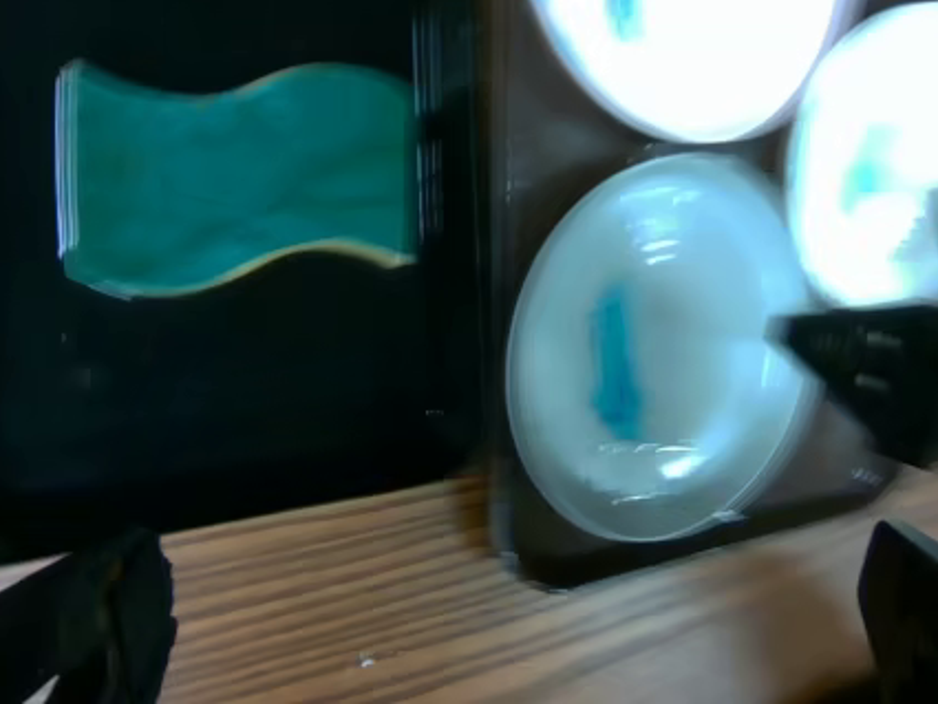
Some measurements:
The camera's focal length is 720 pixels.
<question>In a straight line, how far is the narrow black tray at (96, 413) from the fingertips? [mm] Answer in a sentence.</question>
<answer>Distance from the claw tips to the narrow black tray at (96, 413) is estimated at 217 mm.</answer>
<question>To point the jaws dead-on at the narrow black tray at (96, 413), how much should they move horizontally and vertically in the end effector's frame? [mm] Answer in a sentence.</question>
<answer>Aligning the claw with the narrow black tray at (96, 413) in the gripper's own frame takes 149 mm to the left and 73 mm down.</answer>
